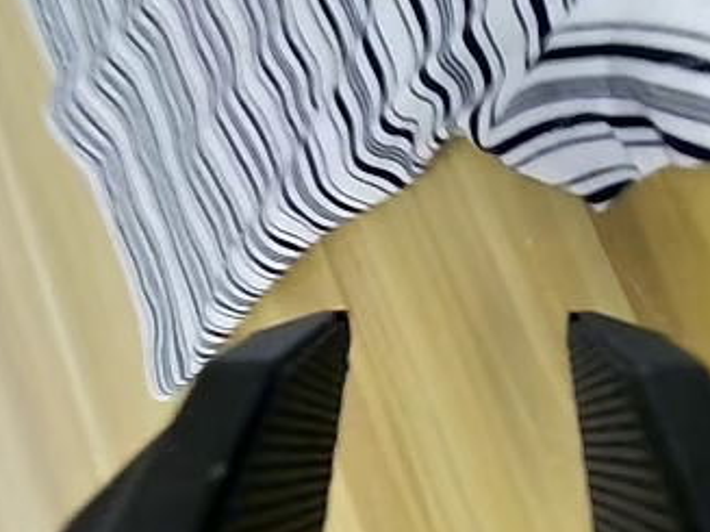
depth order pixel (x=617, y=94) vs pixel (x=209, y=365) - farther: pixel (x=617, y=94)
farthest of pixel (x=493, y=355) and pixel (x=665, y=163): pixel (x=493, y=355)
pixel (x=257, y=352) z-depth (mm): 81
pixel (x=552, y=359) depth value (mm): 174
pixel (x=420, y=168) observed depth (mm): 196
Euclidean pixel (x=420, y=168)–pixel (x=209, y=365) (mm): 129
